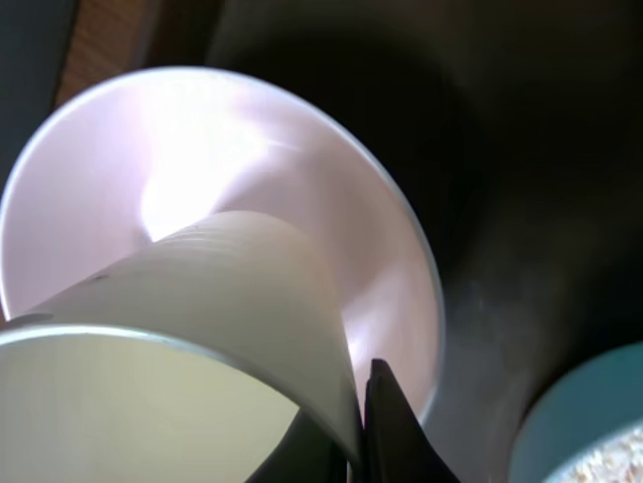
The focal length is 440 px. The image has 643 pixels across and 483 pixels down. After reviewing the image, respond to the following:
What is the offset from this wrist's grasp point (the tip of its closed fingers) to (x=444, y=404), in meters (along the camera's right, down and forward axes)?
(0.038, 0.024, 0.058)

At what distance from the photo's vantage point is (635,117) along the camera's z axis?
116 millimetres

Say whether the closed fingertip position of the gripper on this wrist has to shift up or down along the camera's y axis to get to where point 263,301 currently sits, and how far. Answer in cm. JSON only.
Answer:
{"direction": "up", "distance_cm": 2.3}

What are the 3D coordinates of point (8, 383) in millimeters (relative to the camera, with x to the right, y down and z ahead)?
(-64, 29, 92)

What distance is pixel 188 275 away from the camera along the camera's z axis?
8.5 cm

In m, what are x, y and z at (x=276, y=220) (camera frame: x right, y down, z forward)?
(-0.014, -0.007, 0.143)

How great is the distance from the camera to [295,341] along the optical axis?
8.1 centimetres

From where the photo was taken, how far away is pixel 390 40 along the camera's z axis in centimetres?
12.6

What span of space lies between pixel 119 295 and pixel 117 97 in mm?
51

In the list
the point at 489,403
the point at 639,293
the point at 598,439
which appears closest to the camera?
the point at 598,439

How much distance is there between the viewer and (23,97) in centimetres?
14.7

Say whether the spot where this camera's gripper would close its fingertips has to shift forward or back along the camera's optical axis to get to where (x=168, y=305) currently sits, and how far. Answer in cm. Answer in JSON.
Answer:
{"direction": "back", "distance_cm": 2.3}

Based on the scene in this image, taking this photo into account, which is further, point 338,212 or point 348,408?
point 338,212

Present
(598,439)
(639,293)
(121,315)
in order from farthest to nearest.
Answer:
(639,293), (598,439), (121,315)

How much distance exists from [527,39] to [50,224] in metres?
0.142

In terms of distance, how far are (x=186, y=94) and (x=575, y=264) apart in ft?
0.395

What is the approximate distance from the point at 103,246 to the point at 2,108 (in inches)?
2.13

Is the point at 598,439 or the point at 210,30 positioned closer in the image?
the point at 598,439

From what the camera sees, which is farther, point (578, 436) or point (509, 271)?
point (509, 271)

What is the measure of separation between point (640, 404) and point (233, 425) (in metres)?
0.108

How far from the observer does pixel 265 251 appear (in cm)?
11.4

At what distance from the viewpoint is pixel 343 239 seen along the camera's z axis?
14.2cm

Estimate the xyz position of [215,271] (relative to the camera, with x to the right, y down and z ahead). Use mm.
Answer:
(-21, 6, 90)

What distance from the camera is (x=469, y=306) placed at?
0.141 meters

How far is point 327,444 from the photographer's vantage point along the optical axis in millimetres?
66

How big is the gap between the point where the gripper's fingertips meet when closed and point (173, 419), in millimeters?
58

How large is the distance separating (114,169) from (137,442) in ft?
0.243
